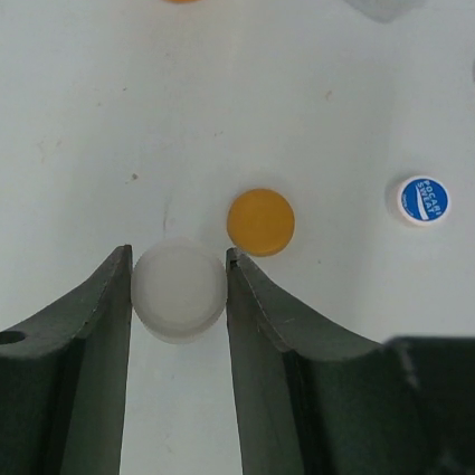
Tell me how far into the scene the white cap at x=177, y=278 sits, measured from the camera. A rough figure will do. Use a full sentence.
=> The white cap at x=177, y=278 sits 14 cm from the camera.
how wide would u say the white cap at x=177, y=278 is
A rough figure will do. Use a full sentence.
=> The white cap at x=177, y=278 has a width of 3 cm.
